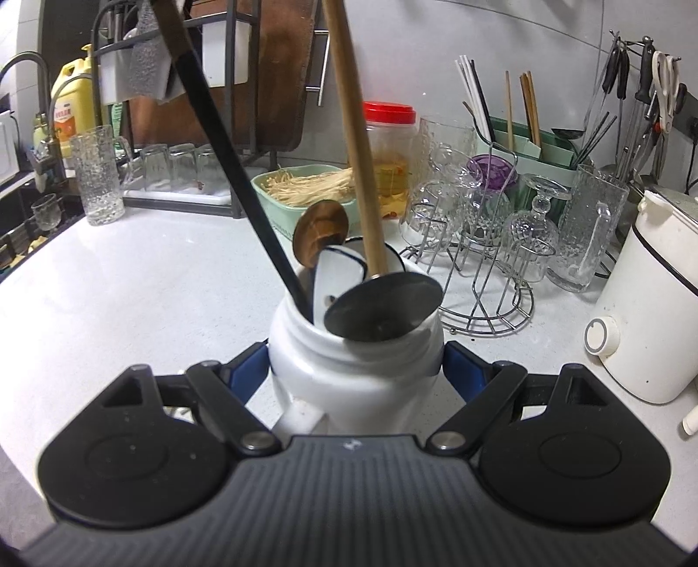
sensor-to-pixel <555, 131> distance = 0.40 meters
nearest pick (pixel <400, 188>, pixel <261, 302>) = pixel <261, 302>
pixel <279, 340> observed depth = 0.12 meters
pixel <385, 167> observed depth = 0.43 meters
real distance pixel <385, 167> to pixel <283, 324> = 0.36 meters
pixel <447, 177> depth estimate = 0.31 meters
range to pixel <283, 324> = 0.12 meters
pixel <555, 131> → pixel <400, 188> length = 0.27 meters
